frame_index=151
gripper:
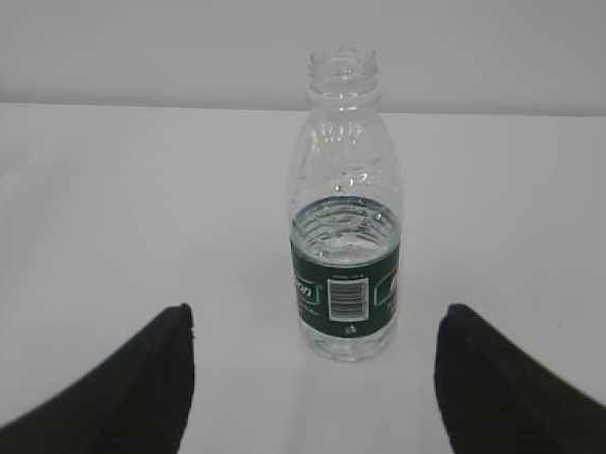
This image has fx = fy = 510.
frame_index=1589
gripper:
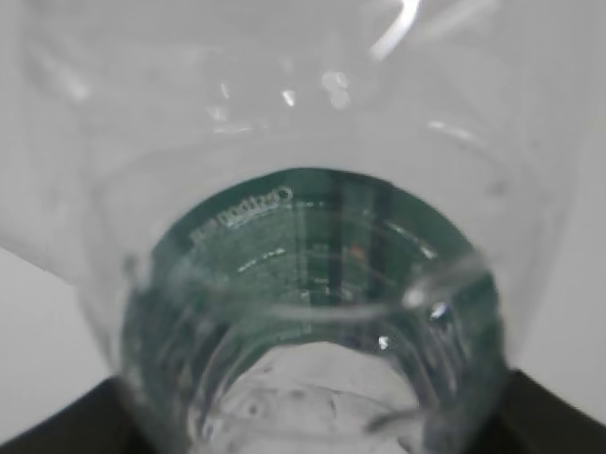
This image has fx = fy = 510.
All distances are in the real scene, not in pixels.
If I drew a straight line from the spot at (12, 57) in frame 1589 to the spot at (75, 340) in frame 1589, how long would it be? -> They're about 222 mm apart.
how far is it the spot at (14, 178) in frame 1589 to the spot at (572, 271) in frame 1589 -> Around 440 mm.
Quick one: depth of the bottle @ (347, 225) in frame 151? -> Somewhere near 251 mm.
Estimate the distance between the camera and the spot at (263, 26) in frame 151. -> Around 545 mm.
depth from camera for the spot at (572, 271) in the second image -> The camera is 362 mm from the spot at (572, 271) in the second image.
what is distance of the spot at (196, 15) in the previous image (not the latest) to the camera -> Somewhere near 550 mm.
